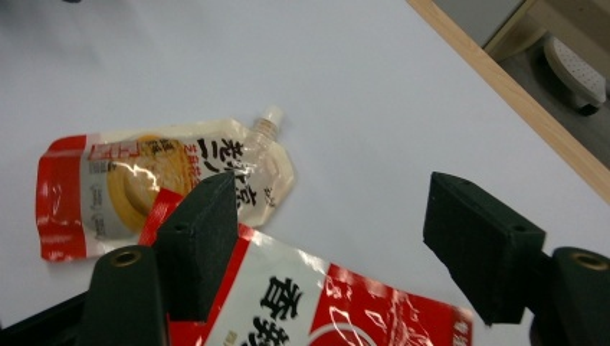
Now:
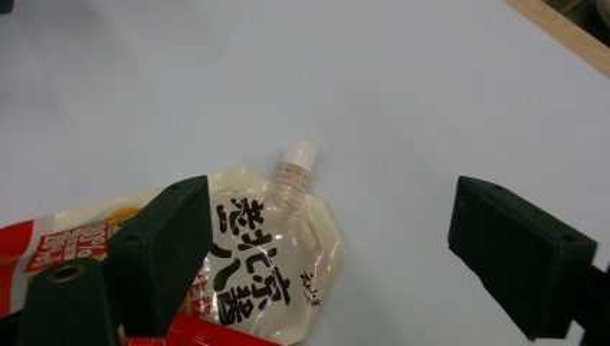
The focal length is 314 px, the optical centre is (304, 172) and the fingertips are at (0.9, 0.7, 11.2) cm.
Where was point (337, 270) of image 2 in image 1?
[290, 190]
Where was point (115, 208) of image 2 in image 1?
[141, 134]
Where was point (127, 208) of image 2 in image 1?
[149, 135]
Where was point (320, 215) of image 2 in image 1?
[281, 156]
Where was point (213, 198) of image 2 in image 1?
[209, 136]
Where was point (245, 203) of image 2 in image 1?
[231, 143]
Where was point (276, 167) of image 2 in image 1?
[254, 121]
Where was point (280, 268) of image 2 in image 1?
[251, 185]
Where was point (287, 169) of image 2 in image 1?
[261, 122]
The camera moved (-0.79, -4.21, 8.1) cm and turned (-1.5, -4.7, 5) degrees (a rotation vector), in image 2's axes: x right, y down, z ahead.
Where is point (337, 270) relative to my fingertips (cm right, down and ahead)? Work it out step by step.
Same point in image 1: (290, 190)
Lens distortion: small
Without the rotation = (290, 190) rotated by (1.5, 4.7, -5) degrees = (317, 182)
Parallax in y = 182 − 270 = -88 px
Pixels from centre = 182 − 172 = 10 px
Depth = (focal length × move down − pixels from centre × move ahead) ÷ parallax = (314 × (-4.21) − 10 × 8.1) ÷ (-88) = (-1321.94 − 81) ÷ (-88) = -1402.94 ÷ (-88) = 15.9 cm
Right of the camera = (x − centre x) × depth ÷ focal length = (337 − 304) × 15.9 ÷ 314 = 1.7 cm
Down from the camera = (y − centre y) × depth ÷ focal length = (270 − 172) × 15.9 ÷ 314 = 5.0 cm
From the fingertips = (right, down, depth) − fingertips = (1.7, 5.0, 15.9) − (0.9, 0.7, 11.2) = (0.8, 4.3, 4.7) cm
Between the fingers? no
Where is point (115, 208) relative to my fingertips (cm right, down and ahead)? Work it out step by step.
Same point in image 1: (141, 134)
Lens distortion: small
Without the rotation = (141, 134) rotated by (1.5, 4.7, -5) degrees = (169, 140)
Parallax in y = 140 − 208 = -68 px
Pixels from centre = 140 − 172 = -32 px
Depth = (focal length × move down − pixels from centre × move ahead) ÷ parallax = (314 × (-4.21) − (-32) × 8.1) ÷ (-68) = (-1321.94 − (-259.2)) ÷ (-68) = -1062.74 ÷ (-68) = 15.6 cm
Right of the camera = (x − centre x) × depth ÷ focal length = (115 − 304) × 15.6 ÷ 314 = -9.4 cm
Down from the camera = (y − centre y) × depth ÷ focal length = (208 − 172) × 15.6 ÷ 314 = 1.8 cm
From the fingertips = (right, down, depth) − fingertips = (-9.4, 1.8, 15.6) − (0.9, 0.7, 11.2) = (-10.3, 1.1, 4.4) cm
Between the fingers? no
